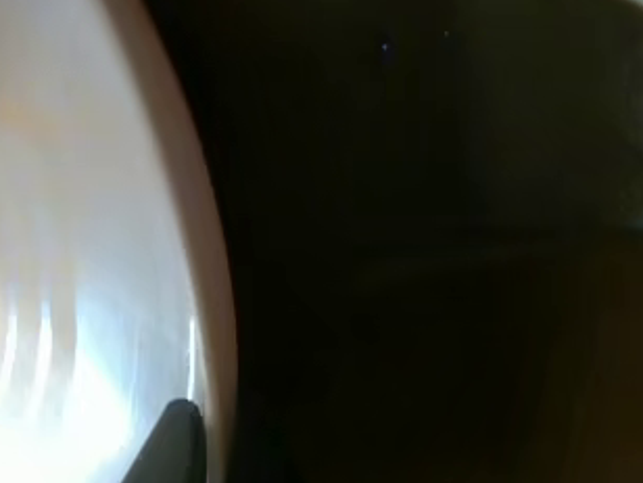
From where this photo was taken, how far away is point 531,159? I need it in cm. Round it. 8 centimetres
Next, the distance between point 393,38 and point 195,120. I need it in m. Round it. 0.03 metres
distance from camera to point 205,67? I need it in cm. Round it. 9 centimetres
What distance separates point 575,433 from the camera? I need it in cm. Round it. 9 centimetres
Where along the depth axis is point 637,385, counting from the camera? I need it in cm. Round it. 8 centimetres
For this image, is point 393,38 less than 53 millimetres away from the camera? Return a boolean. false
